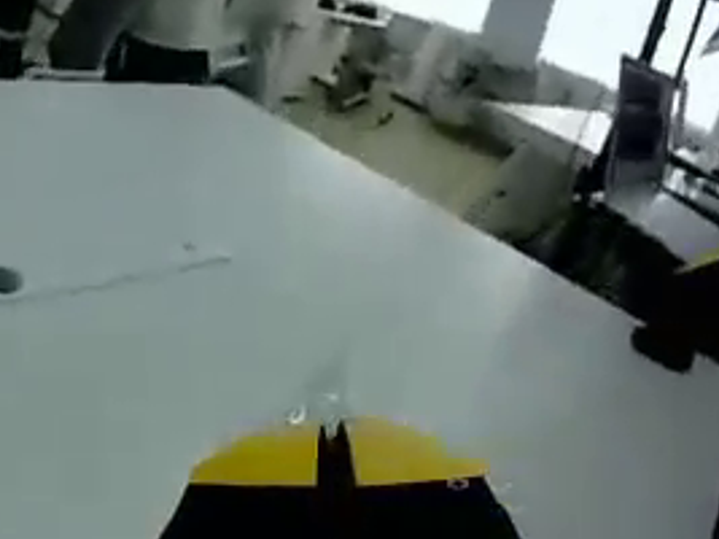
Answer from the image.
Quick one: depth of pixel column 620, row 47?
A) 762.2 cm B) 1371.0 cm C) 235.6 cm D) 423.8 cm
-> D
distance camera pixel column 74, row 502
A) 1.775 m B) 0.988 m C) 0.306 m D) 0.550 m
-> C
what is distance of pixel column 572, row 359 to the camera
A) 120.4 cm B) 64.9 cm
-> B
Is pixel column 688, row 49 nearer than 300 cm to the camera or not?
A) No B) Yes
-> B
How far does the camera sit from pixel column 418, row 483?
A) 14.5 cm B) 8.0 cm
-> B
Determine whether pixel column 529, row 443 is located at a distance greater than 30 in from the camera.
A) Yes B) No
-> B
